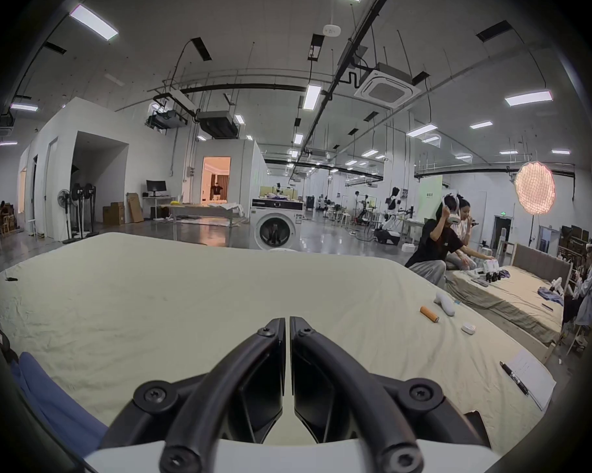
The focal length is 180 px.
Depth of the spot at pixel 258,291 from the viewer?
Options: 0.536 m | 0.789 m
0.536 m
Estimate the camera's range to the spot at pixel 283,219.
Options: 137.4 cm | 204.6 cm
204.6 cm
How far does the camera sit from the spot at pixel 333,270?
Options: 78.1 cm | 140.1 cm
78.1 cm
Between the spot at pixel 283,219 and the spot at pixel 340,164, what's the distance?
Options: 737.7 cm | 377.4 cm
737.7 cm
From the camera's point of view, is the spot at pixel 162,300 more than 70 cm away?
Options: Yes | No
No
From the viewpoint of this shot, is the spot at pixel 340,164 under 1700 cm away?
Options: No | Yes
Yes
